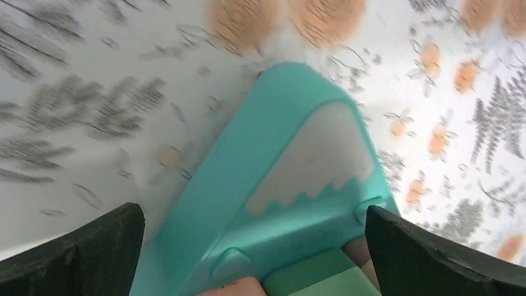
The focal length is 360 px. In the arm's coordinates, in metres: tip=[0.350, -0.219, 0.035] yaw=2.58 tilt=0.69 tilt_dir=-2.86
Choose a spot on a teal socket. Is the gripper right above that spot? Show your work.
Teal socket: at (208, 212)
Going straight down, the gripper lands at: (252, 211)
Gap right in the picture ≈ -0.021 m
Gap up in the picture ≈ 0.008 m
Picture right, in the arm's axes = (cos(yaw), sin(yaw)) = (cos(2.58), sin(2.58)) = (-0.846, 0.533)
Picture up, in the arm's axes = (-sin(yaw), cos(yaw)) = (-0.533, -0.846)
Move = gap right × picture right + gap up × picture up = -0.021 × (-0.846, 0.533) + 0.008 × (-0.533, -0.846) = (0.014, -0.018) m
Target = tip + move = (0.350, -0.219) + (0.014, -0.018) = (0.364, -0.237) m
Length of the move = √(0.014² + (-0.018)²) = 0.023 m
Lined up (within 0.02 m)? 0.023 ≥ 0.02, so no
